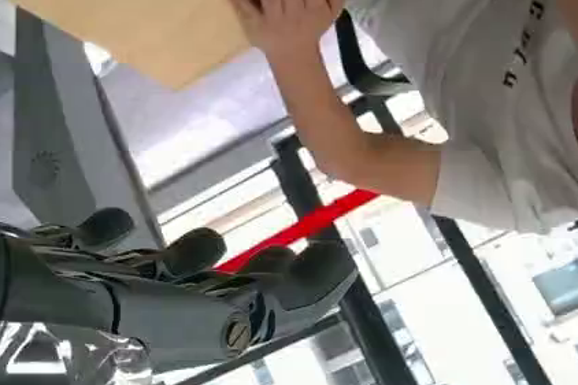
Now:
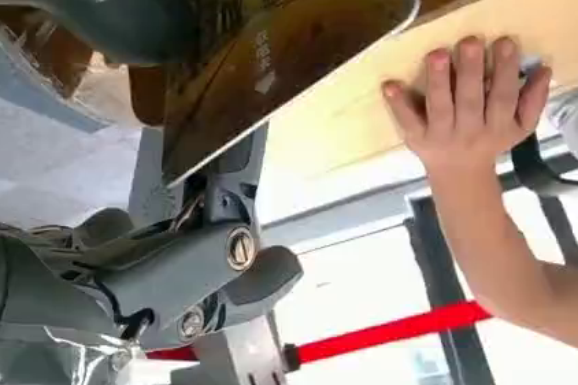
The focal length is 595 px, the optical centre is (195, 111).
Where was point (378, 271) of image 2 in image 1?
[257, 213]
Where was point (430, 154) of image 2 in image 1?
[270, 42]
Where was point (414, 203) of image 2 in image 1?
[277, 145]
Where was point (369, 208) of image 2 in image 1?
[242, 156]
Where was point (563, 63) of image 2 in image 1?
out of view
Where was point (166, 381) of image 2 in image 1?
hidden
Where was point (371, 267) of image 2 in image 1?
[251, 210]
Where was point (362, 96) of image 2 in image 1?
out of view
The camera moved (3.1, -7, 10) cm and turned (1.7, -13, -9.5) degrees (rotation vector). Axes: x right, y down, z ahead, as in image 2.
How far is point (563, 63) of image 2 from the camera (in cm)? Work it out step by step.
Match in image 1: out of view, so can't triangulate
Estimated depth ≈ 48.7 cm
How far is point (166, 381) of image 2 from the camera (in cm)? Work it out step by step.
Match in image 1: hidden, so can't triangulate
Estimated depth ≈ 125.4 cm
